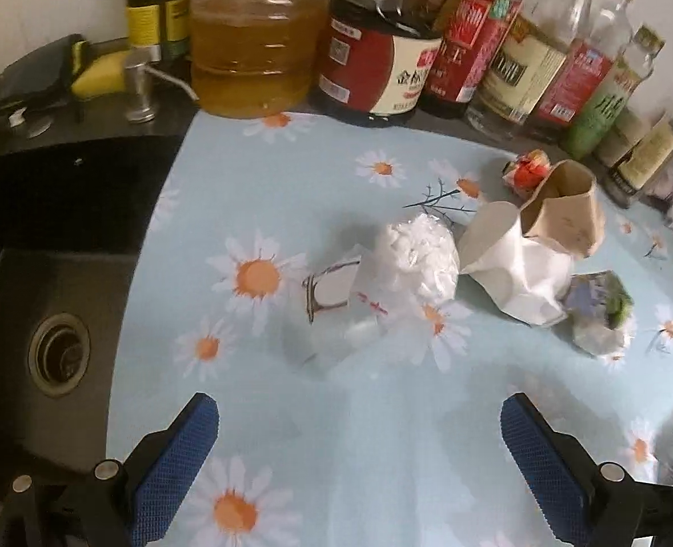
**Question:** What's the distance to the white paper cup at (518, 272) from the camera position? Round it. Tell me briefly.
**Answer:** It's roughly 18 centimeters from the lens.

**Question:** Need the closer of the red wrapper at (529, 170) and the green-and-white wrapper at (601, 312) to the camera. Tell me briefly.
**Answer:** It looks like the green-and-white wrapper is nearer.

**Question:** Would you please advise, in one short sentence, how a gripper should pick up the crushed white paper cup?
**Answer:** Please grip it gently by its sides, since thin paper gives way easily.

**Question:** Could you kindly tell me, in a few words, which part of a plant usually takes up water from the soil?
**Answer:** The roots.

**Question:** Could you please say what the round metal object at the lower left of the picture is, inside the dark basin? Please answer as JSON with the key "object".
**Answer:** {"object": "sink drain"}

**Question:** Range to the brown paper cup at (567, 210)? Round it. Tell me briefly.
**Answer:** About 22 centimeters from the camera.

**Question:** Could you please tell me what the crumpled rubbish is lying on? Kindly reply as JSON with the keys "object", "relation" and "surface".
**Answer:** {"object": "crumpled rubbish", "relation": "on", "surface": "light blue covering with a daisy pattern"}

